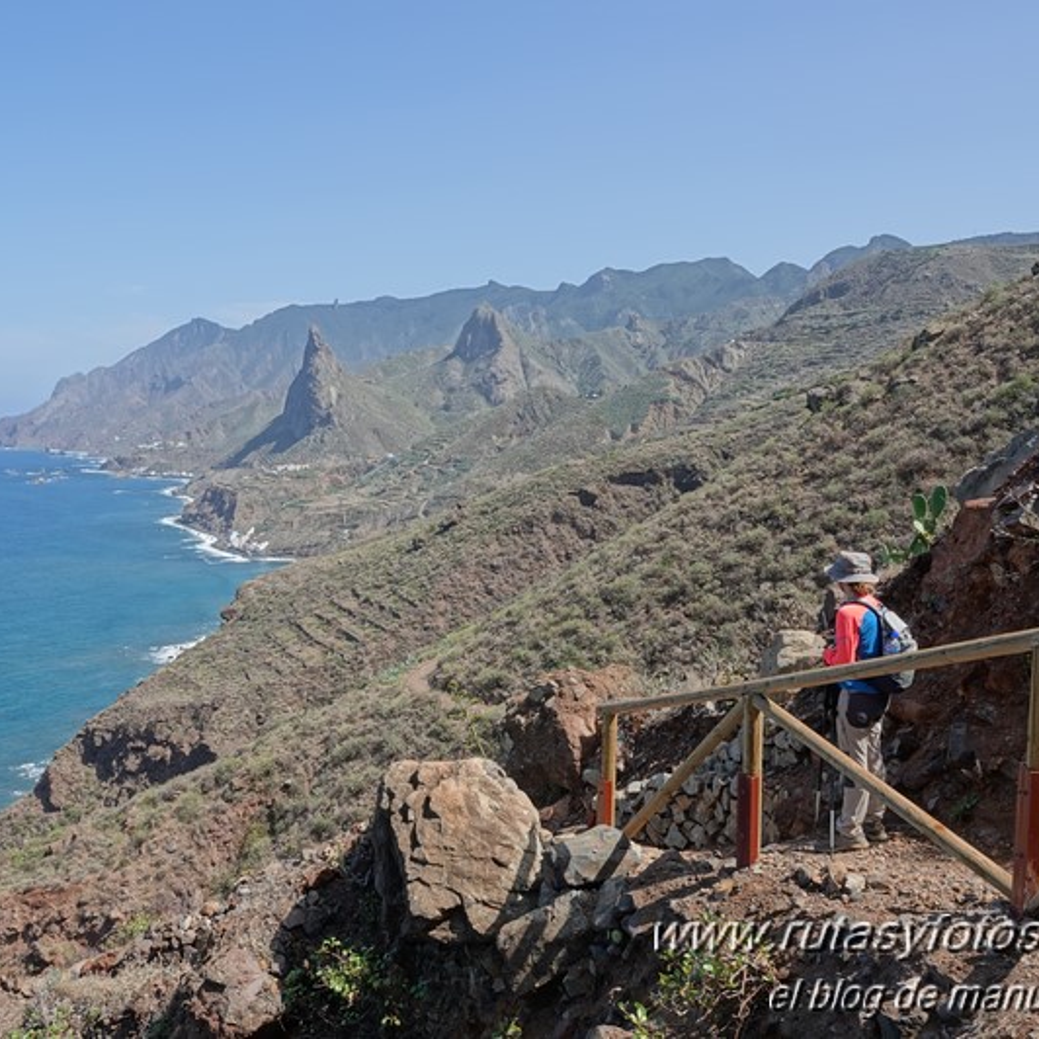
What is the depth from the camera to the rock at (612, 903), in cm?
481.6
